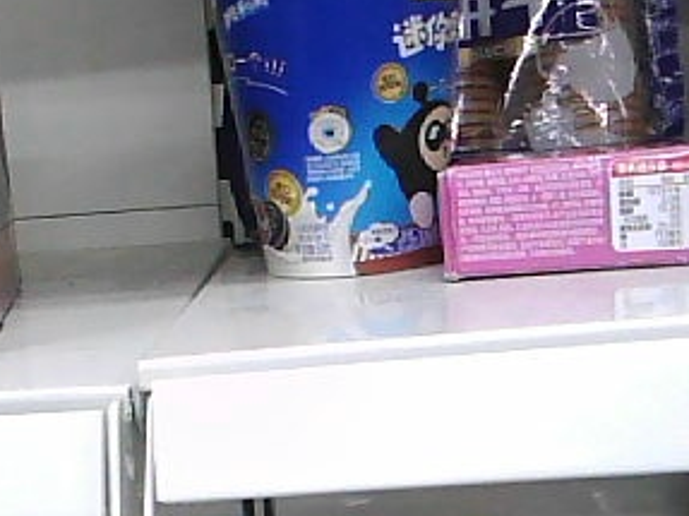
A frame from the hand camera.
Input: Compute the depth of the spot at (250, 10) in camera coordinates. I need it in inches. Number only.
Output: 16.0
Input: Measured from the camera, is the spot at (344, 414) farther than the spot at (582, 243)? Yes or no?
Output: no
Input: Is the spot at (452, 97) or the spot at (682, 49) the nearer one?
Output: spot at (452, 97)
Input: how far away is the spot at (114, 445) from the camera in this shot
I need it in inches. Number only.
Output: 10.8
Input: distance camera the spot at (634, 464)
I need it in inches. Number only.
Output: 10.4
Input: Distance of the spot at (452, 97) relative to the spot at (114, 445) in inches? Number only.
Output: 8.1
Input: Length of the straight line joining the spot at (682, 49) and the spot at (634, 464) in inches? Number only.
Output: 14.2
